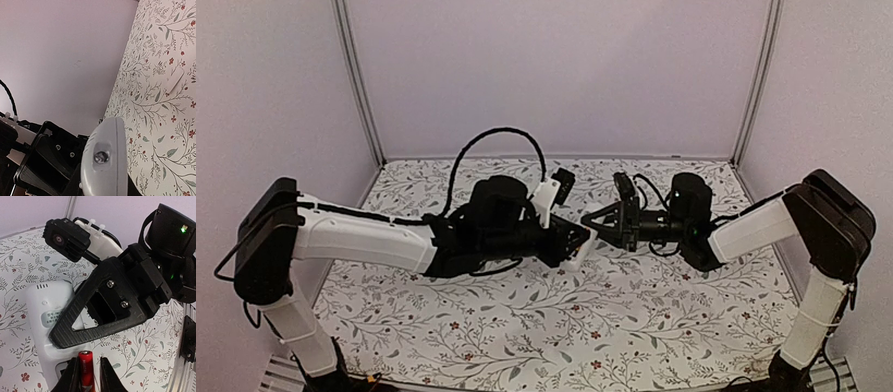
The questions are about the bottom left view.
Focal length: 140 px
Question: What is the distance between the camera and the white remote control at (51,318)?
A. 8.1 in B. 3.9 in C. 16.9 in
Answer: B

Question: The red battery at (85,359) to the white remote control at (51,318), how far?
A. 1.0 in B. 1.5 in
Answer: B

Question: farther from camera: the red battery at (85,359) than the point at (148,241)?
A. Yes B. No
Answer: B

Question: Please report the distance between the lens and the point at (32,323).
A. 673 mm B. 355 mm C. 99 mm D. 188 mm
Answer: C

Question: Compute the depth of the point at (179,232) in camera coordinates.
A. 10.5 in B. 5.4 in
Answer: B

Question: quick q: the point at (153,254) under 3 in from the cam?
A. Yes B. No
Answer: B

